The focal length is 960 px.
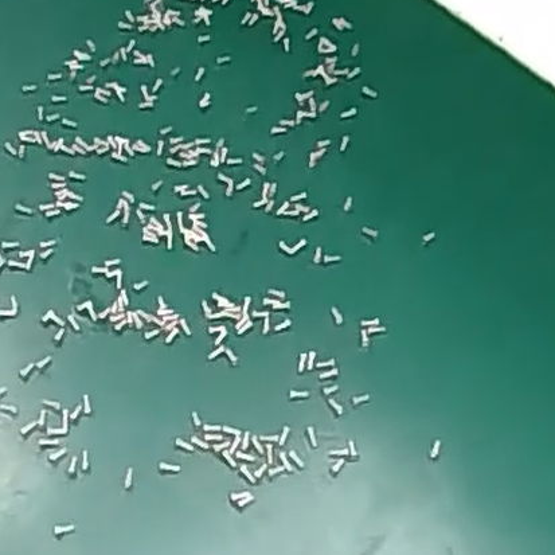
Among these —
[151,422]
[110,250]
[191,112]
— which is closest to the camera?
[151,422]

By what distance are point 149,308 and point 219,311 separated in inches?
0.68

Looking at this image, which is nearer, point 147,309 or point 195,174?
point 147,309

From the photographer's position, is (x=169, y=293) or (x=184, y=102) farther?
(x=184, y=102)

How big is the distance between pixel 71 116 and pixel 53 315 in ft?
0.23

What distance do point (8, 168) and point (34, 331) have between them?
0.179 feet

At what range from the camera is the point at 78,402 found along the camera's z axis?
22.2cm

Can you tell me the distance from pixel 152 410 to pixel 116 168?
0.07 m

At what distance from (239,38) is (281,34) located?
13 mm

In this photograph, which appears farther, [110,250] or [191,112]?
[191,112]

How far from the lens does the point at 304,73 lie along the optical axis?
287mm

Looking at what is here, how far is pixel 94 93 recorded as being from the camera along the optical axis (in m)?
0.28

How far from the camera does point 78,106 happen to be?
275 millimetres

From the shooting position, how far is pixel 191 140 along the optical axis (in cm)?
26.9

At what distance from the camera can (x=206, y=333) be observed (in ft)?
0.78

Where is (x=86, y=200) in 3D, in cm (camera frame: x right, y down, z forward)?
(-5.2, -2.1, 25.7)

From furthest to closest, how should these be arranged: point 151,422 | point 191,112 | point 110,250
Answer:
point 191,112 > point 110,250 > point 151,422

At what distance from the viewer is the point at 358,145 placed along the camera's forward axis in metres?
0.27

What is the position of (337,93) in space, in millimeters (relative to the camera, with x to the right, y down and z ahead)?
(18, -54, 283)

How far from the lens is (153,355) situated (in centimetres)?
23.3

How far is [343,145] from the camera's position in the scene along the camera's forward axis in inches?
10.71

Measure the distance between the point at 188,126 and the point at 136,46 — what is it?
39mm

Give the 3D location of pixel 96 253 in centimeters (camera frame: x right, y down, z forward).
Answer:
(-4.7, -0.6, 24.6)
